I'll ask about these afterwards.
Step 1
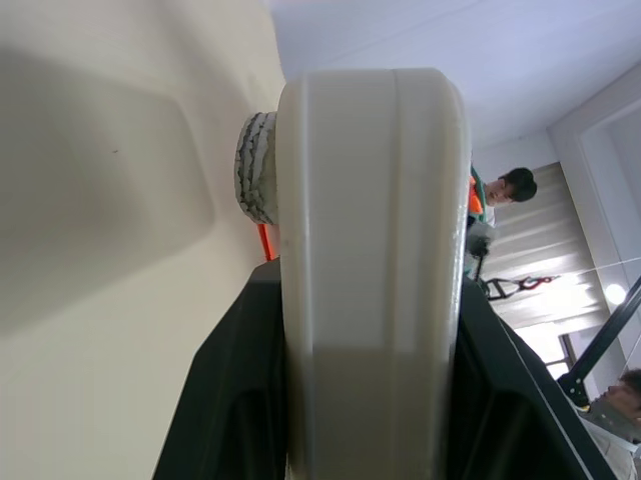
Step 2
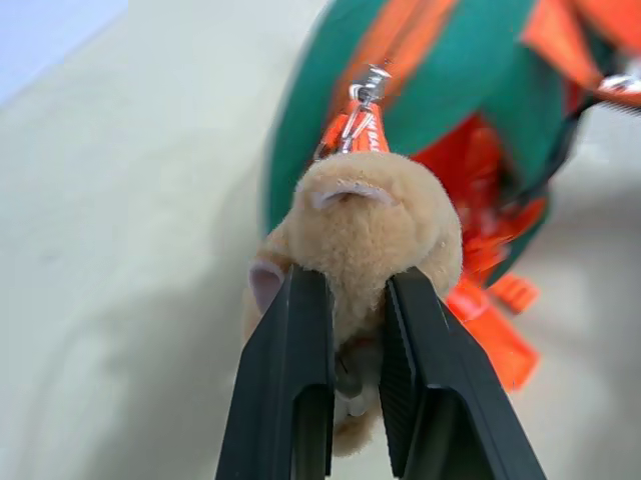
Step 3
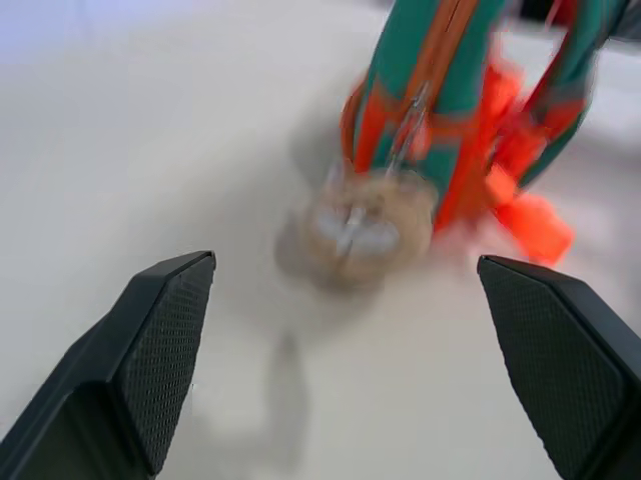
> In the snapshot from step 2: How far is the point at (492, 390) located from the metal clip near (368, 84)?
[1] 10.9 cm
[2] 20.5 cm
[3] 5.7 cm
1
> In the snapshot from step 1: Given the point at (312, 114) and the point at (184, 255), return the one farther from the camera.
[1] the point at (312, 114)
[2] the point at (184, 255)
2
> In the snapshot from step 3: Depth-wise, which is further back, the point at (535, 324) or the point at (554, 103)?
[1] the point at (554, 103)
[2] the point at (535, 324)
1
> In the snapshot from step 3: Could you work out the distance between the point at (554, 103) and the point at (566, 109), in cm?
0.9 cm.
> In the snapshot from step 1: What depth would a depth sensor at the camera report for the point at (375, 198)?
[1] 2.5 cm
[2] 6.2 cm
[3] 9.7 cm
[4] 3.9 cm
2
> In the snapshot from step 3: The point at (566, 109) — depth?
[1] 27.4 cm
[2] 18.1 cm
1
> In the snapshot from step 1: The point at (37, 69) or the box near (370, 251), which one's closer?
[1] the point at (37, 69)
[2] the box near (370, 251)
2
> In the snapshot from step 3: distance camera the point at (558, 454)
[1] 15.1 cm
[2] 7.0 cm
2
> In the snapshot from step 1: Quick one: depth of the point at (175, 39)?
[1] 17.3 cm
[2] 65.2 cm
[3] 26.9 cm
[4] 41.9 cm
3
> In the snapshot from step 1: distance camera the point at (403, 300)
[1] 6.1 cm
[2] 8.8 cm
1
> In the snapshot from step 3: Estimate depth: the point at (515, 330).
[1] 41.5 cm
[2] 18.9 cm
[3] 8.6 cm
3
